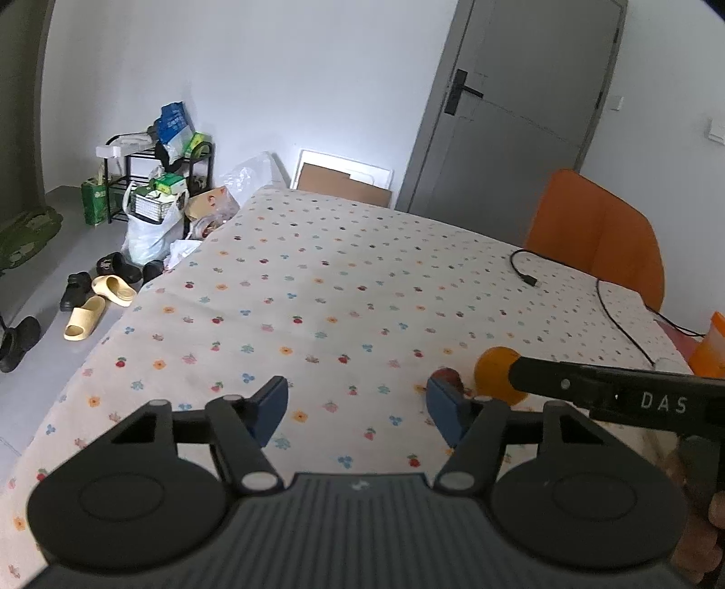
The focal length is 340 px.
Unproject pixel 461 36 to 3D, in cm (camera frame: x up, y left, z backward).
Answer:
(120.5, -44.9, -112.4)

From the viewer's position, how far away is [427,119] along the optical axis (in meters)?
1.38

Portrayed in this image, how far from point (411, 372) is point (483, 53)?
1.60 m

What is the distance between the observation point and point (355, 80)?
51.43 inches

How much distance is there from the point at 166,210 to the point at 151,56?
37.51 inches

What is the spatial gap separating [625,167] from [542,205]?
3.290 feet

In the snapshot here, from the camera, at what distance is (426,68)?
1.25m

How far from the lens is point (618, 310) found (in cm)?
41.7

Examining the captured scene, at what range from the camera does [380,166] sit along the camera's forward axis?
1546 millimetres

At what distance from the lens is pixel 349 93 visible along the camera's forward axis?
4.411ft

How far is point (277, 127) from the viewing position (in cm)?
145.0

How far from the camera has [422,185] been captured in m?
1.57

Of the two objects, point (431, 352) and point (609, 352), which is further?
point (609, 352)

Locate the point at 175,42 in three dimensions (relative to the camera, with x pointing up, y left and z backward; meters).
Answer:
(1.342, 0.955, -1.140)

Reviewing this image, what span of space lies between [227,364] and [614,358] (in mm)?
387

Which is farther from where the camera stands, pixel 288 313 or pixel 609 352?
pixel 609 352

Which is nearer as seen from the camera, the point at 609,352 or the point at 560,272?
the point at 609,352

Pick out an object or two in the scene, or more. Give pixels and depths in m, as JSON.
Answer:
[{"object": "orange chair", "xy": [597, 236], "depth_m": 0.658}]
